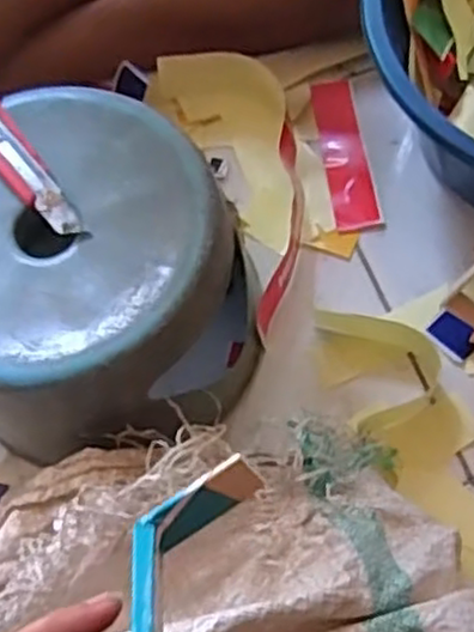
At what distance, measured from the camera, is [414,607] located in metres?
0.492

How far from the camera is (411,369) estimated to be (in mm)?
651

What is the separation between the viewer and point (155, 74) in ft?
2.513

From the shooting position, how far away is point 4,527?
57.3cm

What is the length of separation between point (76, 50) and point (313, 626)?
1.780 feet

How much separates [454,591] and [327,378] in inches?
8.27

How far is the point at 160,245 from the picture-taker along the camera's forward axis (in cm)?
54.3

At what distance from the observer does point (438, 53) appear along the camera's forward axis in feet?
2.229

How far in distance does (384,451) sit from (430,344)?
0.102 meters

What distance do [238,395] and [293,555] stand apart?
17.4 centimetres

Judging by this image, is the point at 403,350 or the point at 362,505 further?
the point at 403,350

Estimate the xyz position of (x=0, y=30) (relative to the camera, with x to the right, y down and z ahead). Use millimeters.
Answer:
(-198, -242, 748)

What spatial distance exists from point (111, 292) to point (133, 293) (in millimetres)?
16

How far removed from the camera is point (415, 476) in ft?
2.035

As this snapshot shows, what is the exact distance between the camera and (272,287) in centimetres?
66.3

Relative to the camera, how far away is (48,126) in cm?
59.3

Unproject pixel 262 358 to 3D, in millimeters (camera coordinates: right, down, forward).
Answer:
(22, 36, 670)

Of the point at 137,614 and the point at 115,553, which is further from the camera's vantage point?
the point at 115,553

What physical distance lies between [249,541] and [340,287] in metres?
0.250

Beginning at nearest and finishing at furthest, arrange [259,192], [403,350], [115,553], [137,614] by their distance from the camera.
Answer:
1. [137,614]
2. [115,553]
3. [403,350]
4. [259,192]

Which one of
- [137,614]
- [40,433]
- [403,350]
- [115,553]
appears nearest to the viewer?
[137,614]

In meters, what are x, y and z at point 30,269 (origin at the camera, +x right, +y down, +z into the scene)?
(-0.131, -0.028, 0.553)
